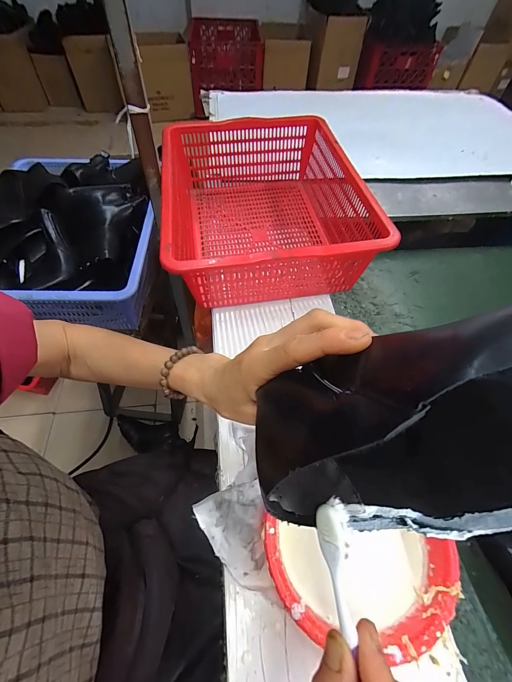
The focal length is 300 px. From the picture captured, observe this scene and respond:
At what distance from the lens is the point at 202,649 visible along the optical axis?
370 mm

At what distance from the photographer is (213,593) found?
1.333 ft

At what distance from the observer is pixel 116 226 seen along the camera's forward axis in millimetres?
575

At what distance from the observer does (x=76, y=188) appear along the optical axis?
60.2 centimetres

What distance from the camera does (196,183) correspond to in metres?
0.775

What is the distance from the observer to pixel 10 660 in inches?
6.21

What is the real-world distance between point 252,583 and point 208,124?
0.850 m

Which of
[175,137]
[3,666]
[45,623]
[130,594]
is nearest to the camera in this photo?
[3,666]

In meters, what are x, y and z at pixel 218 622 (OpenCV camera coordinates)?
(-0.048, 0.354, 0.385)

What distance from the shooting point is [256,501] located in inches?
13.44

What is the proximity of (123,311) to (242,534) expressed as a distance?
0.449 metres

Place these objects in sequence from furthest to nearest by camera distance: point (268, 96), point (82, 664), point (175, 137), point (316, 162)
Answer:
1. point (268, 96)
2. point (316, 162)
3. point (175, 137)
4. point (82, 664)

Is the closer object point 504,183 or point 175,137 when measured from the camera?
point 175,137

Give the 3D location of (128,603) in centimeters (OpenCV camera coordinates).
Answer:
(-13.2, 27.0, 31.4)

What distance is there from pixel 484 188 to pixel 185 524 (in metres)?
1.115

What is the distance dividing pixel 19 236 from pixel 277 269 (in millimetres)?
523

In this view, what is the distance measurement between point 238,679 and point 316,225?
0.759 metres

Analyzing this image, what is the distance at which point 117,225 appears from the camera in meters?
0.576

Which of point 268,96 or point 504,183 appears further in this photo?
point 268,96

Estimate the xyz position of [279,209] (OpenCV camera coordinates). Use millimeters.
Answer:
(57, -330, 752)

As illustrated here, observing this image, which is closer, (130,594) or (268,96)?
(130,594)

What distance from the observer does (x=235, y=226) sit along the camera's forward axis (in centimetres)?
72.3

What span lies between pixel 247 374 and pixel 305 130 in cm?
73.9
